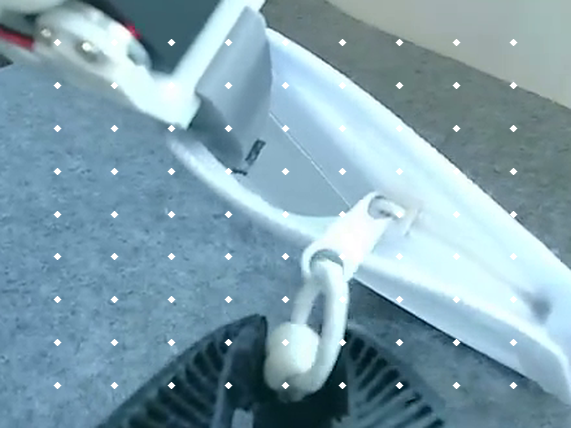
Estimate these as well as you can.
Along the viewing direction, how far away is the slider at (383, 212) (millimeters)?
116
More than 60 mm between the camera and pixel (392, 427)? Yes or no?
Yes
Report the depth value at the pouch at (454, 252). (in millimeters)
114
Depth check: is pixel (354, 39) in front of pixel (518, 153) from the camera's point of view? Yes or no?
No
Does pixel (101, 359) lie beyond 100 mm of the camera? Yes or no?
Yes
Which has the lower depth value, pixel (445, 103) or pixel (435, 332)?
pixel (435, 332)
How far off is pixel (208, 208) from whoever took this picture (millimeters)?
389
